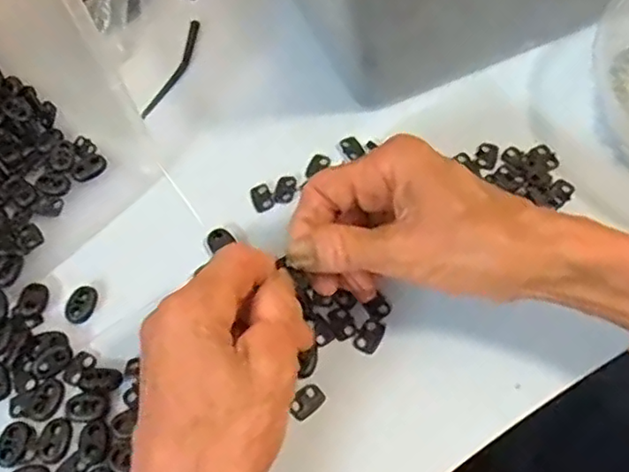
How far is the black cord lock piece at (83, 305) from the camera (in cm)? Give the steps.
Edge pixels: (81, 286), (81, 324)
Real size ~ 2.1 cm
Size in pixels = 324 - 286 = 38 px
Focal length ~ 630 px
Depth = focal length * real size / size in pixels = 630 * 2.1 / 38 = 34.8 cm
